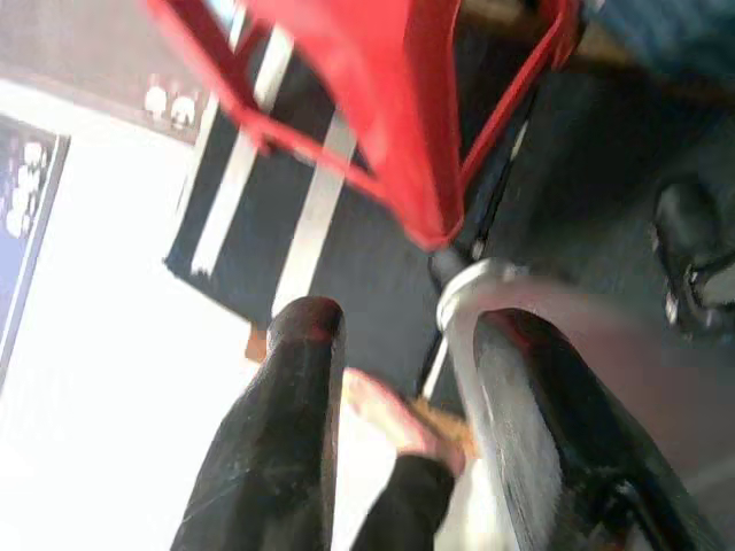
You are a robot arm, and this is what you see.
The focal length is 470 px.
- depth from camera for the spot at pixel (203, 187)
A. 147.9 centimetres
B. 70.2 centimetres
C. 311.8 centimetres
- B
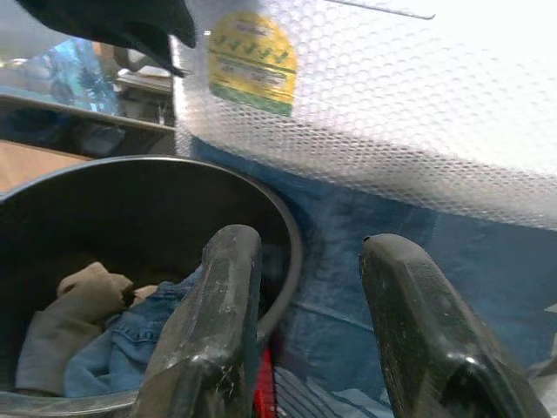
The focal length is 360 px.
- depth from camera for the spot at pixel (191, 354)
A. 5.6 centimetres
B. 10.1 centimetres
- A
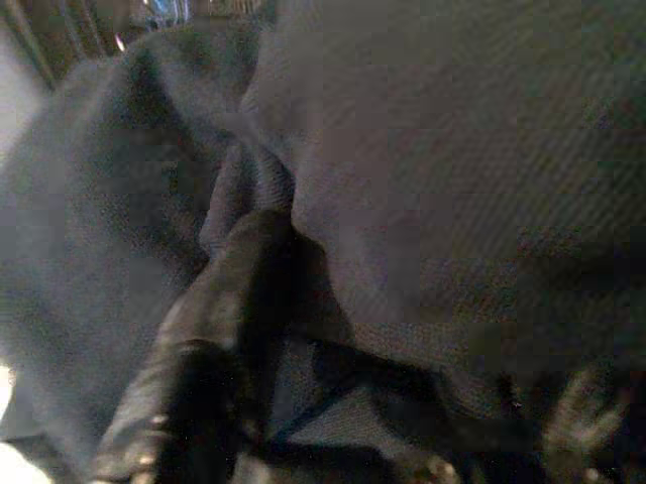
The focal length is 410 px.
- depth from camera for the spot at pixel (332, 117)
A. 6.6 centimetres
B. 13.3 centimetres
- A
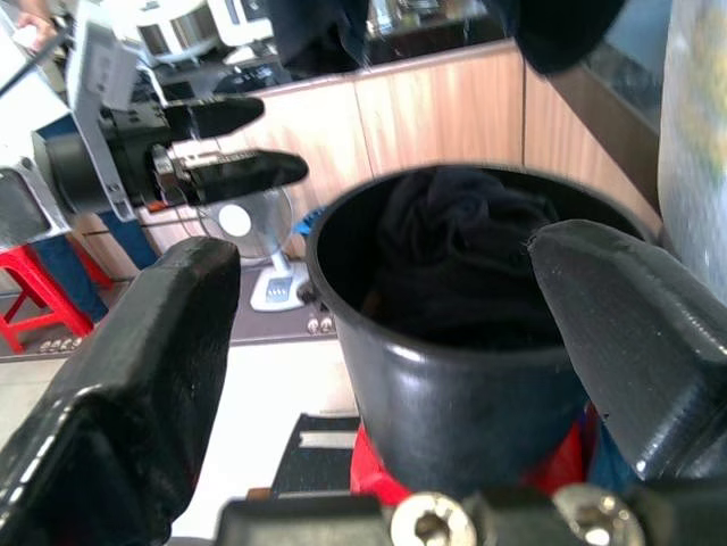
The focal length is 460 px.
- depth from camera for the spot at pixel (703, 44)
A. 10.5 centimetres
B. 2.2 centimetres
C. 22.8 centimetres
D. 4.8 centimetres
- C
